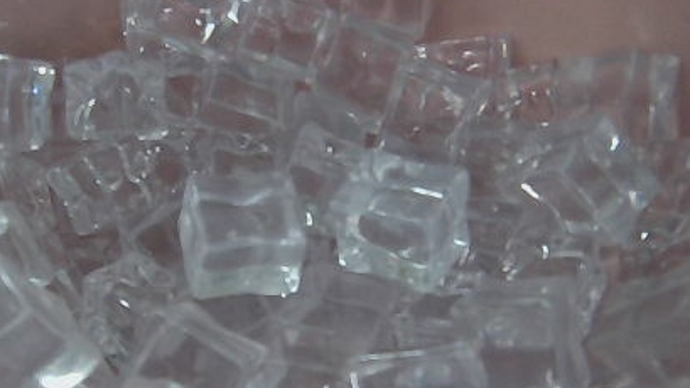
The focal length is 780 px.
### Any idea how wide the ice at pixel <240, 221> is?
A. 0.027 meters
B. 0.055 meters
A

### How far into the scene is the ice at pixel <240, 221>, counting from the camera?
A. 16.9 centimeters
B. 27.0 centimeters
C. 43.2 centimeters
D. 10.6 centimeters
A

